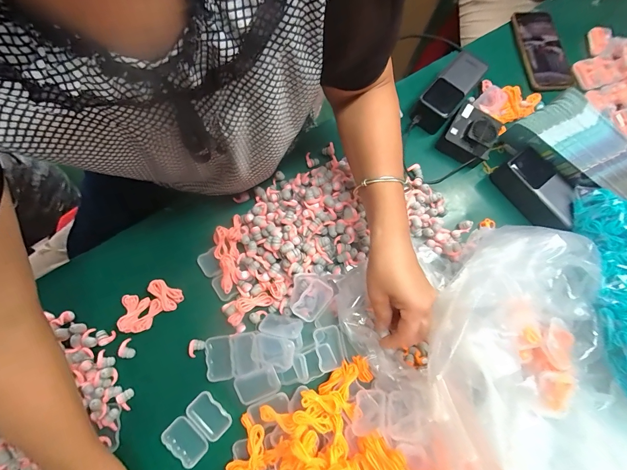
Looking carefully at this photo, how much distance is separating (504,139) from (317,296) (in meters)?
0.389

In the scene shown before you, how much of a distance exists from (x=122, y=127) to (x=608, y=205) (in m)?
0.553

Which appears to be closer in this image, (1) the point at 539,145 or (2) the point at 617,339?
(2) the point at 617,339

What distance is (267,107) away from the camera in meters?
0.279

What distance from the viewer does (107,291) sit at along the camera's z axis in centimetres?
43.0

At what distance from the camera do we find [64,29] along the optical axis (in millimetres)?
173

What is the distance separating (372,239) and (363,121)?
130 mm

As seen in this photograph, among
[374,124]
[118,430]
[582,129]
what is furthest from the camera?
[582,129]

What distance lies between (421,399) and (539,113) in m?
0.423

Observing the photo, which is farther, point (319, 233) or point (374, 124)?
point (319, 233)

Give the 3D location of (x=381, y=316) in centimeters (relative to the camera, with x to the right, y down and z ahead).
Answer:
(7.5, 9.0, 33.9)

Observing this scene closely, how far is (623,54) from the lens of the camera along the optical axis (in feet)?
1.770

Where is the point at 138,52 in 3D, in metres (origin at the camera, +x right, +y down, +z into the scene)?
(-0.115, -0.120, 0.203)

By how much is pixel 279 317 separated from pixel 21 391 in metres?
0.265

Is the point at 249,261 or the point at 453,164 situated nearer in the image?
the point at 249,261

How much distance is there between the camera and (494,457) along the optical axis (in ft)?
0.797

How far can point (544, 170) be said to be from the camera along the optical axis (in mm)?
459

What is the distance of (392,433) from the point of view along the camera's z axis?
0.336 metres

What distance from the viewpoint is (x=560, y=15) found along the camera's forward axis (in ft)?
2.212

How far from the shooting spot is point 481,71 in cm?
48.4

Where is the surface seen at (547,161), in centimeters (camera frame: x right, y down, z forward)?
(34.1, -10.8, 45.1)

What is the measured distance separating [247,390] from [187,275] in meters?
0.185

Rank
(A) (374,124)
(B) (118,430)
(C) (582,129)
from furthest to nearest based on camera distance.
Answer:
(C) (582,129) > (B) (118,430) > (A) (374,124)
